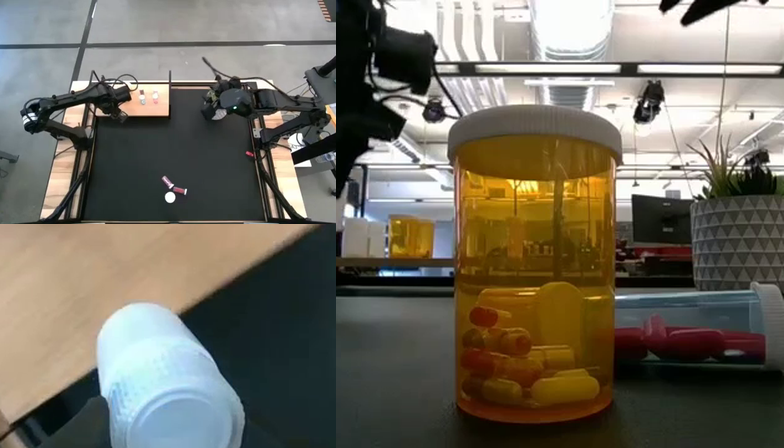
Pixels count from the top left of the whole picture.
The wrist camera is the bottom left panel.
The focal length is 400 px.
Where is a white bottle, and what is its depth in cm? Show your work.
Location: (162, 411)
Endpoints: (108, 407), (228, 383)
Size in the image = sqrt((228 - 108)^2 + (407 - 383)^2) = 122 px
Physical size: about 2.8 cm
Depth = focal length * physical size / size in the image = 400 * 2.8 / 122 = 9.2 cm
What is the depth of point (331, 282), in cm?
20.2
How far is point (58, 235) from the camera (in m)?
0.182
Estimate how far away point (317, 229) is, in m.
0.197
